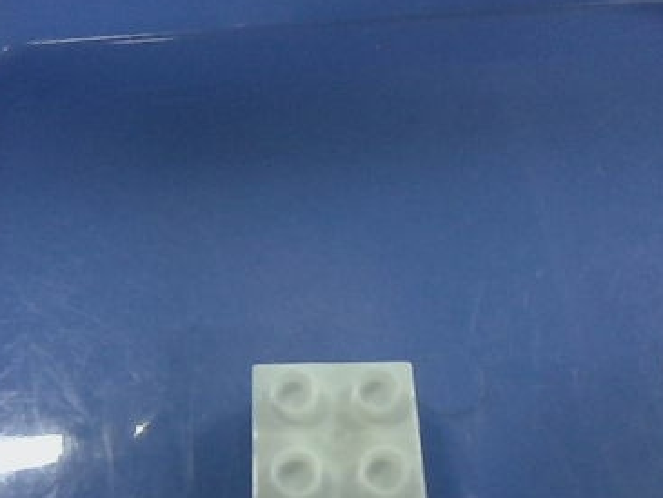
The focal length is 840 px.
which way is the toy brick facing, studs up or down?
studs up
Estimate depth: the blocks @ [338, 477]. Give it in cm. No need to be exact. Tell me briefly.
Roughly 15 centimetres from the viewpoint.
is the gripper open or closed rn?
Can't tell, no gripper fingers or jaws are visible in this photo.
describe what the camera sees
A pale white-grey toy brick with round hollow studs sits on a shiny, scratched blue surface, partly cut off by the bottom edge of the frame.
